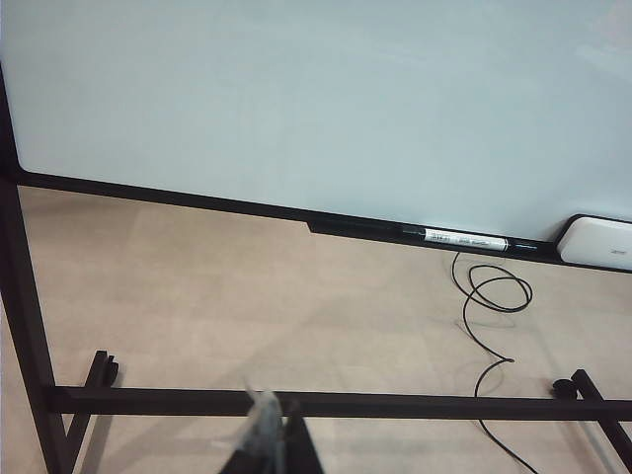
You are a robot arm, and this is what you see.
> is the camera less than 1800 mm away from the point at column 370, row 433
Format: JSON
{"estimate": true}
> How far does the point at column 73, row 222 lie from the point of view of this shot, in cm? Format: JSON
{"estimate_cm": 144.2}
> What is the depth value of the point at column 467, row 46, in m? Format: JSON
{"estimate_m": 0.413}
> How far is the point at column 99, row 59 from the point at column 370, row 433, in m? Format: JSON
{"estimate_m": 0.972}
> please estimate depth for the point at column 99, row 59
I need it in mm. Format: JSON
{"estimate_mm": 386}
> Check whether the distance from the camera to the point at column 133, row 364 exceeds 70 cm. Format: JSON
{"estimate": true}
